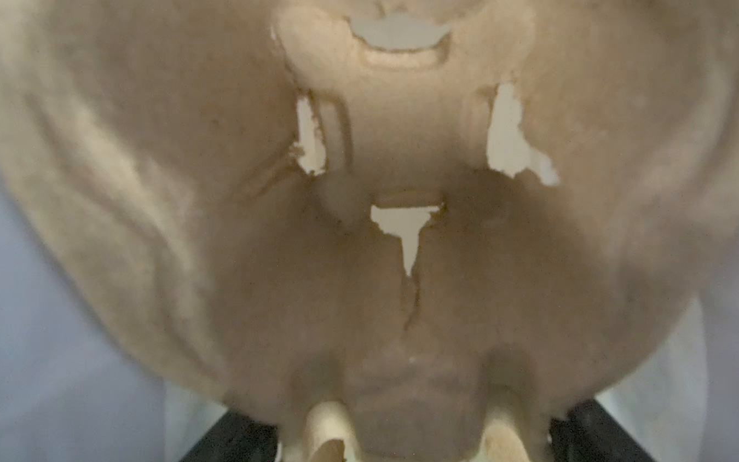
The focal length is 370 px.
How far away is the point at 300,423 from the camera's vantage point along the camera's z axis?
0.290 feet

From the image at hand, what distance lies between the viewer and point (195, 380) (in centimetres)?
8.5

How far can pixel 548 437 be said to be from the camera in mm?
82

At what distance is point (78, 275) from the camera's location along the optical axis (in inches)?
3.30

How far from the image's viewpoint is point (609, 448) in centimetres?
6.8
